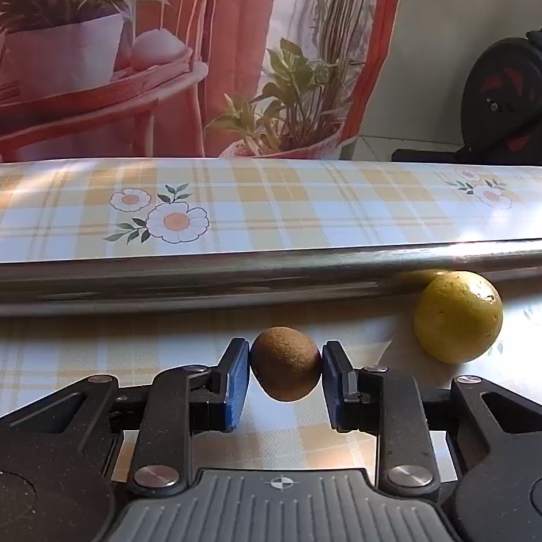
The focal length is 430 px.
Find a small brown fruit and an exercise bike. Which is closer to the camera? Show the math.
Small brown fruit: at (285, 366), depth ≈ 14.4 cm
Exercise bike: at (532, 106), depth ≈ 98.7 cm
Depths: 14.4 < 98.7
Closer to the camera: small brown fruit
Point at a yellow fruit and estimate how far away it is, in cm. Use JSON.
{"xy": [458, 311], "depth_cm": 19.2}
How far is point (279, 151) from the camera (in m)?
0.803
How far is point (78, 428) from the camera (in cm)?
7.0
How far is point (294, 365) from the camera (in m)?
0.143
